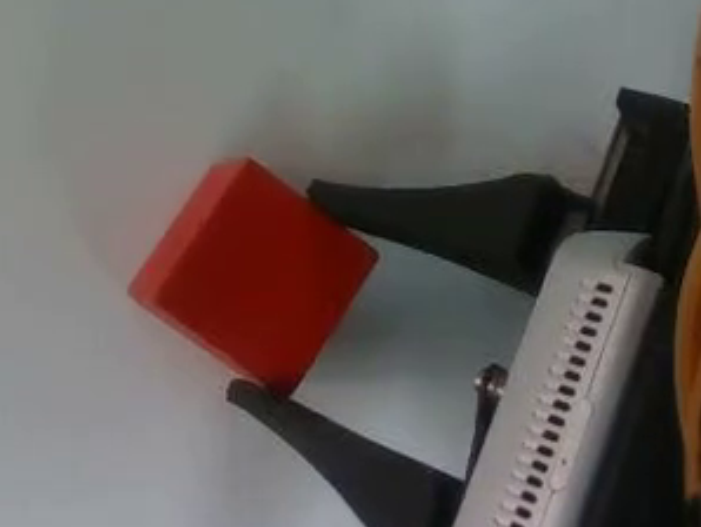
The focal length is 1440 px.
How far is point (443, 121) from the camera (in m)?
0.47
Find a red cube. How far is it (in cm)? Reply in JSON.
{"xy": [255, 271], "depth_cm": 39.4}
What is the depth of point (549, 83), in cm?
47.9
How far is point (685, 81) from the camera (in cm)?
49.3
